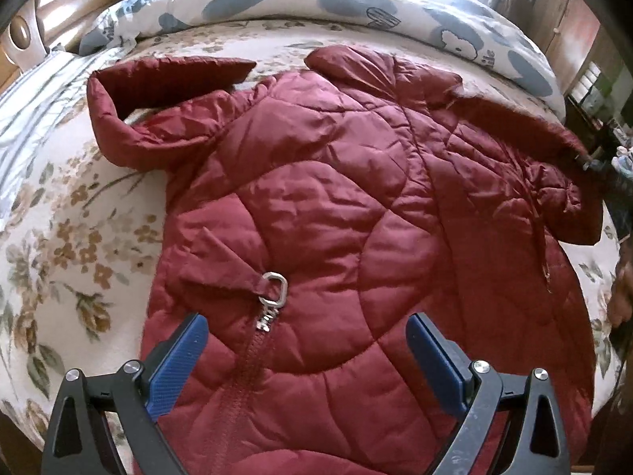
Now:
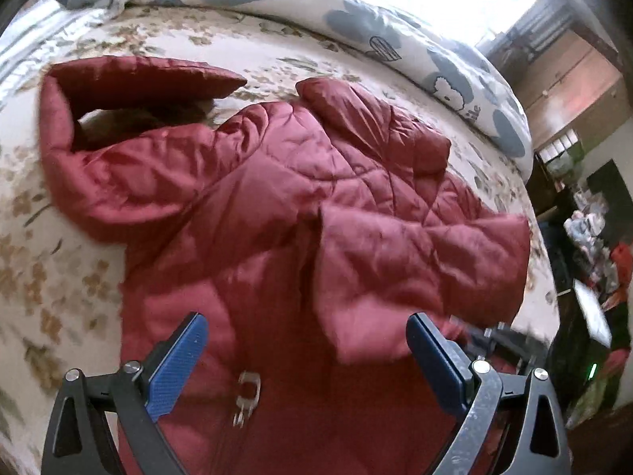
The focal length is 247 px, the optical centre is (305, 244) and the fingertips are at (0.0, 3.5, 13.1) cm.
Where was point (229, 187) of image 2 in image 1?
[244, 121]
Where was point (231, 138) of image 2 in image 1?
[244, 92]
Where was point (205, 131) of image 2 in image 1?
[221, 92]
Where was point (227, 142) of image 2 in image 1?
[240, 94]
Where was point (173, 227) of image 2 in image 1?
[202, 154]
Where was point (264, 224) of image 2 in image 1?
[278, 143]
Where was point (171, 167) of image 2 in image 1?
[196, 116]
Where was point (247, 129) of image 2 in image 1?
[258, 88]
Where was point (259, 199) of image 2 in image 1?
[271, 125]
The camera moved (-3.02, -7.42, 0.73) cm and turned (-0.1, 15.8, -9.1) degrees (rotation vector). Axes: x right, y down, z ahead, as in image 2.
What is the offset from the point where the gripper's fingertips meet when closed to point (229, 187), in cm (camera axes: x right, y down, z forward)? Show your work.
Same point in image 1: (244, 121)
Lens distortion: too large to triangulate
Depth ≈ 15.7 cm
Right of the camera ≈ -5.1 cm
Down from the camera ≈ -3.8 cm
From the fingertips = (right, down, depth) - fingertips = (-5.1, -3.8, 15.7) - (0.0, 3.5, 13.1) = (-5.1, -7.3, 2.6) cm
Between the fingers? no
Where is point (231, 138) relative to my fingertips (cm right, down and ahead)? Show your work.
Same point in image 1: (244, 92)
Lens distortion: too large to triangulate
Depth ≈ 16.6 cm
Right of the camera ≈ -5.5 cm
Down from the camera ≈ -7.9 cm
From the fingertips = (right, down, depth) - fingertips = (-5.5, -7.9, 16.6) - (0.0, 3.5, 13.1) = (-5.5, -11.4, 3.5) cm
Between the fingers? no
